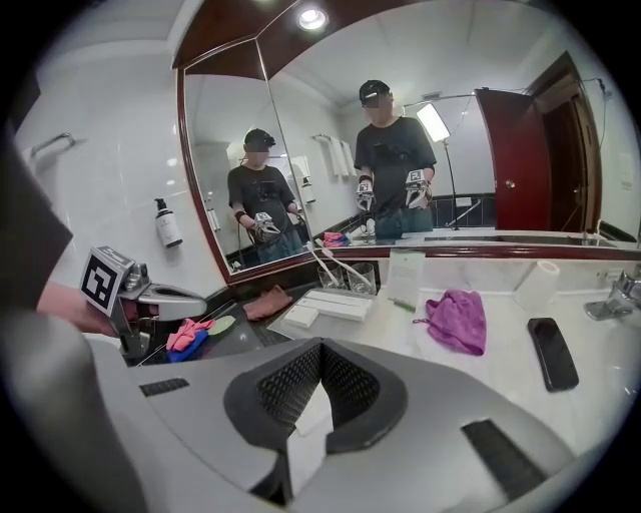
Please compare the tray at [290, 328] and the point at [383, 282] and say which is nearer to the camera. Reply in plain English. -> I'd say the tray at [290, 328].
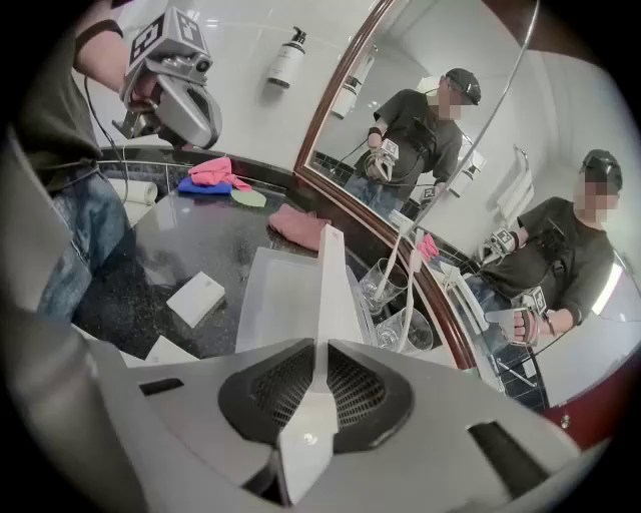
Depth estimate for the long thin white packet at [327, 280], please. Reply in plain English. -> About 137 millimeters.
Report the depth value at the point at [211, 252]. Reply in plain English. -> Depth: 251 millimeters.
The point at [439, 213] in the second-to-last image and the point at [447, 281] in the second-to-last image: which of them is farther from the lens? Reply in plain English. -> Farther: the point at [439, 213] in the second-to-last image
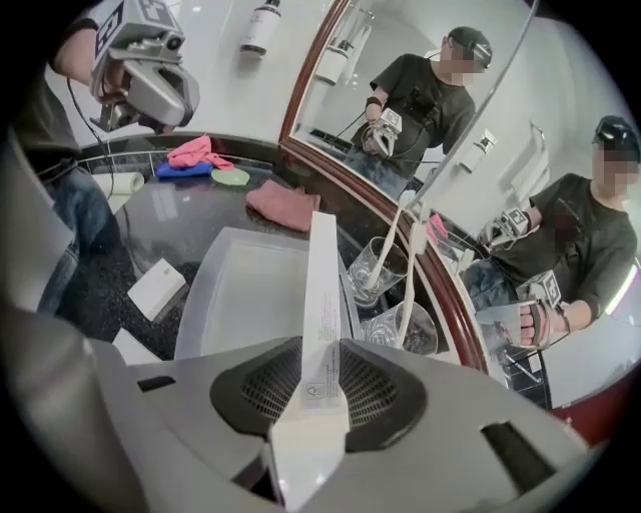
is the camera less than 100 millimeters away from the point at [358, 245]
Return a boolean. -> false
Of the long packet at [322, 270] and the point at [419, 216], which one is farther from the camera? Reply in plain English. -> the point at [419, 216]
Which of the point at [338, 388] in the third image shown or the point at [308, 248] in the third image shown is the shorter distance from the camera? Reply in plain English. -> The point at [338, 388] in the third image shown is closer.
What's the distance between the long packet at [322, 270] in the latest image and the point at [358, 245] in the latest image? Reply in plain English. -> ~239 millimeters
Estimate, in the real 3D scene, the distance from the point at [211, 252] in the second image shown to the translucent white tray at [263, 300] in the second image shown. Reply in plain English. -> Roughly 161 millimeters in a straight line.
